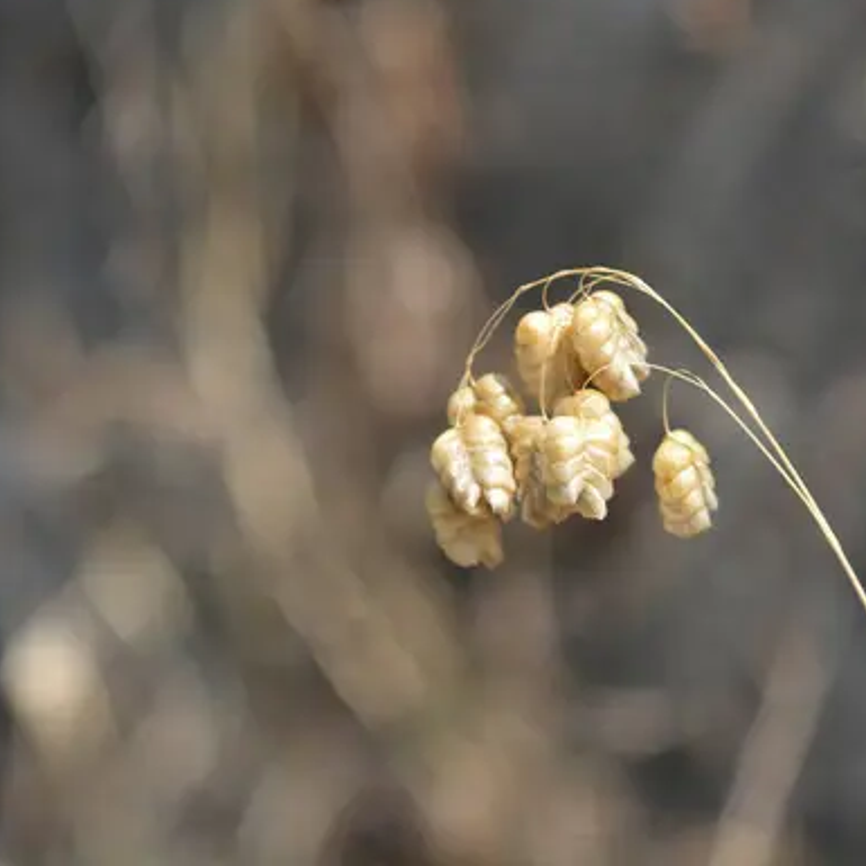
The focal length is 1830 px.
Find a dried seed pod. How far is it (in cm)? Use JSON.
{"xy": [610, 345], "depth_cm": 21.7}
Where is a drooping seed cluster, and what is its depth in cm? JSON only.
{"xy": [556, 437], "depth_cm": 21.4}
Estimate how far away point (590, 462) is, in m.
0.215
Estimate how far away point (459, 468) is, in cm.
21.6
